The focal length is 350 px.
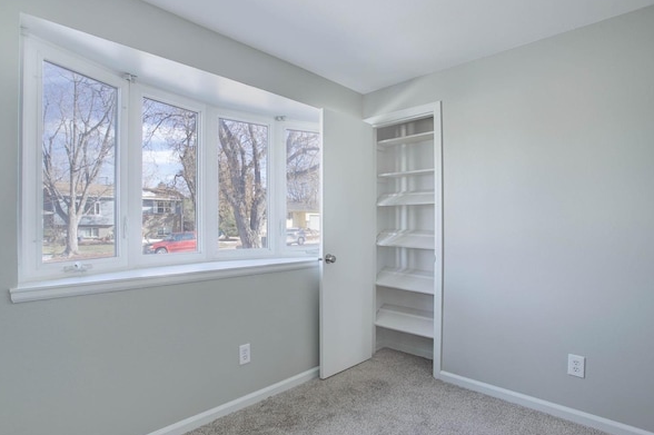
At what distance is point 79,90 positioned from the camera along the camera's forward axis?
183cm

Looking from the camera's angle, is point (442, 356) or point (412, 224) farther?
point (412, 224)

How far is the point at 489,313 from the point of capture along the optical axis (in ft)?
7.82

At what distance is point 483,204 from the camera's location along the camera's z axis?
2.43m

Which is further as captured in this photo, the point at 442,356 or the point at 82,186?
the point at 442,356

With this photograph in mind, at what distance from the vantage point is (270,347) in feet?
7.75

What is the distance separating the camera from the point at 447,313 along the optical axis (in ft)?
8.48

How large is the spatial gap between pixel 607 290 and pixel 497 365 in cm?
81

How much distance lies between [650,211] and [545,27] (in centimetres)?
117

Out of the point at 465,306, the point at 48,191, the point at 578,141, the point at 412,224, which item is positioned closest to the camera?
the point at 48,191

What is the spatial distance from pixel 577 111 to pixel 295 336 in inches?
90.0

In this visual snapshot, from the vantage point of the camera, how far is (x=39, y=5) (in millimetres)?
1484

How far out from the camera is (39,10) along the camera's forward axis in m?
1.48

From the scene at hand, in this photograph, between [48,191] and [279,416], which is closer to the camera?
[48,191]

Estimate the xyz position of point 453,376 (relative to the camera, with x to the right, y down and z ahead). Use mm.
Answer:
(917, 1157, 2538)

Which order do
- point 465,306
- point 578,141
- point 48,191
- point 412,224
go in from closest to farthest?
point 48,191, point 578,141, point 465,306, point 412,224

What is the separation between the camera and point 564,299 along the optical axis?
2090mm

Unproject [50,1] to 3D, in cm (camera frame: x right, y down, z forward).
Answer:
(-117, -91, 151)

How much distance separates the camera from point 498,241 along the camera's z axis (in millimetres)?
2356

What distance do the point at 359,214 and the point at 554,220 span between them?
1.34 meters

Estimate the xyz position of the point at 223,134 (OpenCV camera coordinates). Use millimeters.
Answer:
(-764, -611, 2597)

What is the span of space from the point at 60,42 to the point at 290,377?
2344mm

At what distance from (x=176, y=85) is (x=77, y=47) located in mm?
543
